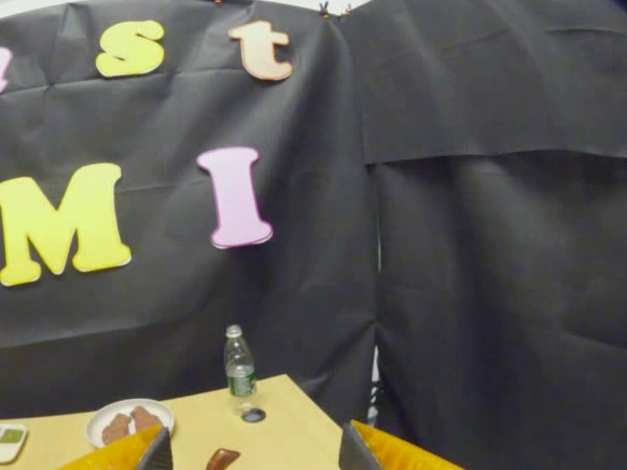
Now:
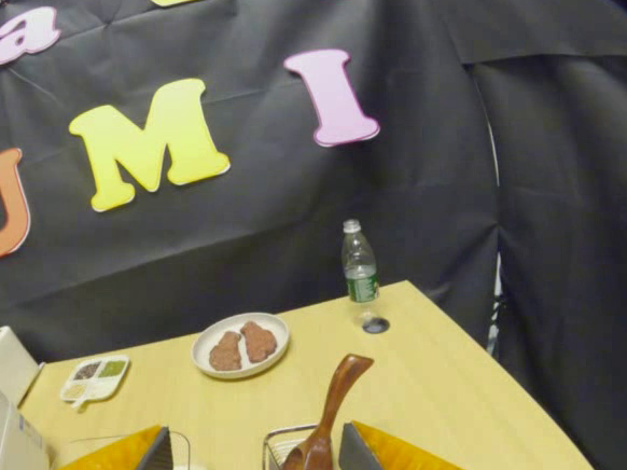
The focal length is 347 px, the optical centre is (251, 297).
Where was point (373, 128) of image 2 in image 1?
[266, 232]
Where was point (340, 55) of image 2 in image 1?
[251, 154]
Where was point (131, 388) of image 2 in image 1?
[31, 456]
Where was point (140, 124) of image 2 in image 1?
[55, 204]
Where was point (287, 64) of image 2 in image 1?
[199, 160]
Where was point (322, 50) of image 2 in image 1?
[235, 147]
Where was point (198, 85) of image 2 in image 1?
[115, 172]
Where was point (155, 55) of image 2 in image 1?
[84, 131]
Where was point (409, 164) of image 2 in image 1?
[298, 265]
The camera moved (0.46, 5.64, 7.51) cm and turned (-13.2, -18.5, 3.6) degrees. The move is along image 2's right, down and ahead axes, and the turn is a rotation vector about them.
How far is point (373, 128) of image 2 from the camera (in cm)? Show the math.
Same point in image 1: (266, 232)
Lens distortion: too large to triangulate
Depth ~ 73.8 cm
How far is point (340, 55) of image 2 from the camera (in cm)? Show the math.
Same point in image 1: (251, 154)
Lens distortion: too large to triangulate
Depth ~ 66.0 cm
